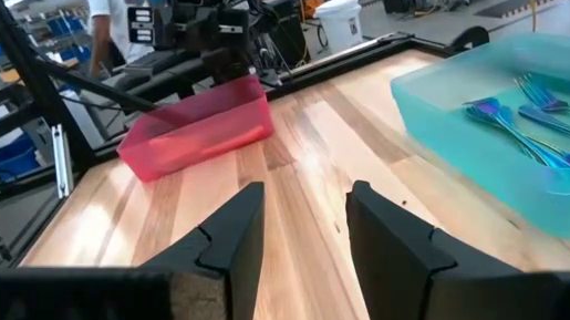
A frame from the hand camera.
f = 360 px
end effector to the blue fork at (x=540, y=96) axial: 308 millimetres
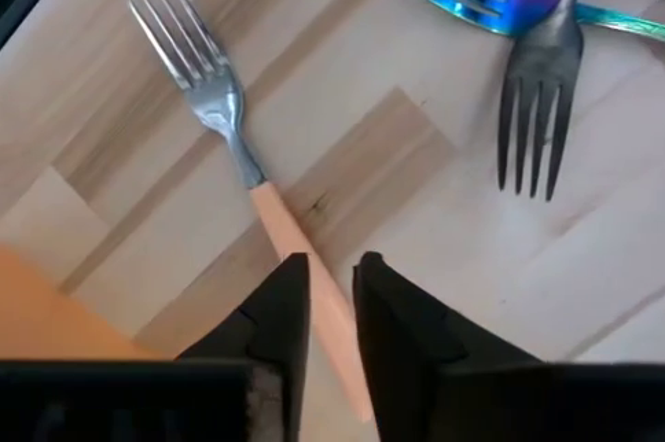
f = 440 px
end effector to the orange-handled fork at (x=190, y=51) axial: 104 millimetres
